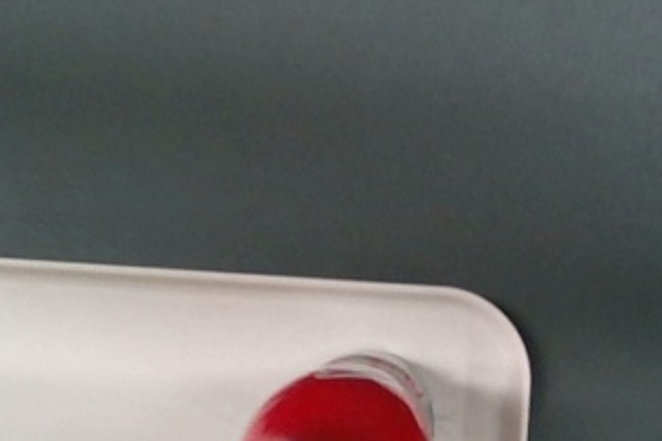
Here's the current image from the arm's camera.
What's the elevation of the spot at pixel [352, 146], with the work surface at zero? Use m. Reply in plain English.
Measured up from the work surface, the spot at pixel [352, 146] is at 0.000 m.
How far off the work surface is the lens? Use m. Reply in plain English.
The lens's height over the work surface is 0.336 m.
